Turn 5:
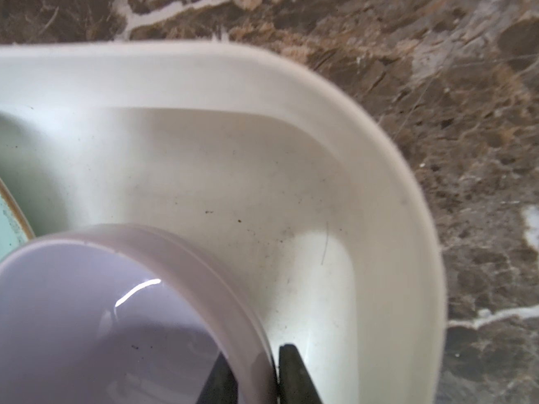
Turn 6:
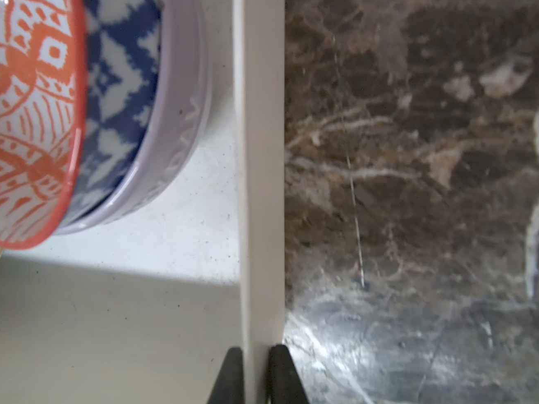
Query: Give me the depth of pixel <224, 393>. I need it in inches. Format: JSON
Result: {"value_in": 2.8}
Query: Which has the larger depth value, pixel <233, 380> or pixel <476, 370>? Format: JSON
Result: {"value": "pixel <476, 370>"}
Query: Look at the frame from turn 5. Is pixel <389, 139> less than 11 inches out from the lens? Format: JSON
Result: {"value": true}
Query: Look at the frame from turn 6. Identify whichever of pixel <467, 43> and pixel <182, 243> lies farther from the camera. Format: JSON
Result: {"value": "pixel <182, 243>"}
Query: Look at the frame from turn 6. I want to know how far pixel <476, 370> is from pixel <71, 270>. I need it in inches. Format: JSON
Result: {"value_in": 8.8}
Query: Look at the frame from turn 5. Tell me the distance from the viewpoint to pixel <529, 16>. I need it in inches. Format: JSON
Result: {"value_in": 4.2}
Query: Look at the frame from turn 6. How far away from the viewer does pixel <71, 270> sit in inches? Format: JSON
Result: {"value_in": 6.7}
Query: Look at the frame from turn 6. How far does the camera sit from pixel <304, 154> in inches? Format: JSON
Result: {"value_in": 5.3}
